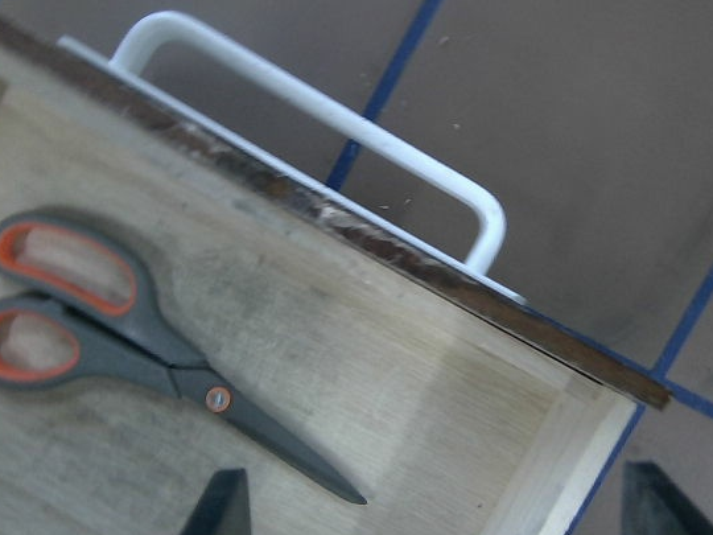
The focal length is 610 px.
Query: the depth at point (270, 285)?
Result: 277mm
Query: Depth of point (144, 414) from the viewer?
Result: 280mm
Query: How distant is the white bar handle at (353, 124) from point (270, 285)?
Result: 82mm
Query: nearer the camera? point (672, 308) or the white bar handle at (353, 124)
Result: the white bar handle at (353, 124)
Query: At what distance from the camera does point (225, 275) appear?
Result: 277mm
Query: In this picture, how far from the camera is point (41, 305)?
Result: 269mm
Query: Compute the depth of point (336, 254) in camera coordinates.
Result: 258mm
